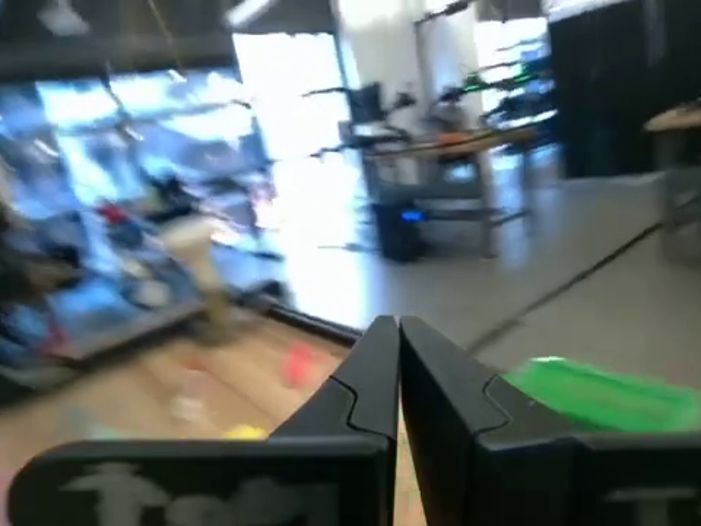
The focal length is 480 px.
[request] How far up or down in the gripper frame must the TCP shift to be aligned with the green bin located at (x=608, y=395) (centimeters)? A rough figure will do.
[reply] Down: 15cm
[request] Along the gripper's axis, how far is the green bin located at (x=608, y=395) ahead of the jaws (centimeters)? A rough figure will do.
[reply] Approximately 18cm
